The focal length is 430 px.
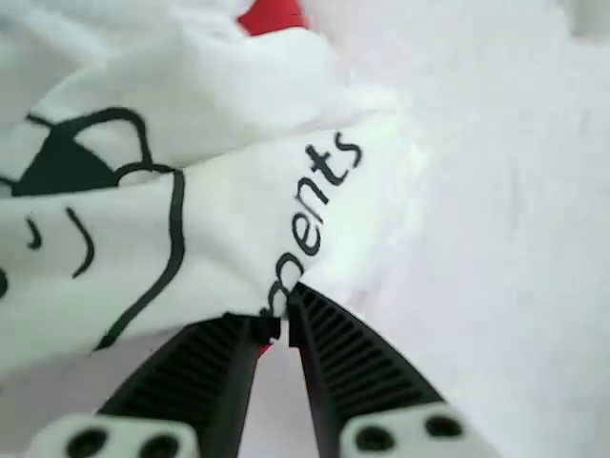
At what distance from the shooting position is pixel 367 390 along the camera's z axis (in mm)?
101

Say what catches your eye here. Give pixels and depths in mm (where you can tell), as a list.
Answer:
- white shirt (191, 143)
- red shirt (273, 14): 158 mm

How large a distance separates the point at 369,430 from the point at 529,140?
169mm

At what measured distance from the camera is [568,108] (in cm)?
19.7

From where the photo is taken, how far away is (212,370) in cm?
10.9

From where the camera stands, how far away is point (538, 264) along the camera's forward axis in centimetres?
22.3

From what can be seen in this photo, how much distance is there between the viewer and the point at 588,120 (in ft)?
0.651

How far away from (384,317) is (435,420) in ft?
0.482

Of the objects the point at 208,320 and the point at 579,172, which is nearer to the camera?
the point at 208,320

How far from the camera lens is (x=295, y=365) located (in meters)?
0.244

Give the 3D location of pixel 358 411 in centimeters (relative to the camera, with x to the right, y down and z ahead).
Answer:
(1.2, 4.0, 9.5)

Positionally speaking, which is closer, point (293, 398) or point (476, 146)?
point (476, 146)

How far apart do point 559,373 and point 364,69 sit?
20.0 centimetres

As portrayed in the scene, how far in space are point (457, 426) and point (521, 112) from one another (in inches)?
6.30

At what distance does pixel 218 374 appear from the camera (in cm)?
10.8

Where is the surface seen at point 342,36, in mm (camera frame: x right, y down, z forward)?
(17, -83, 188)

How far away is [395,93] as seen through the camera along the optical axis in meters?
0.196

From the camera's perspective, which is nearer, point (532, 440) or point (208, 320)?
point (208, 320)
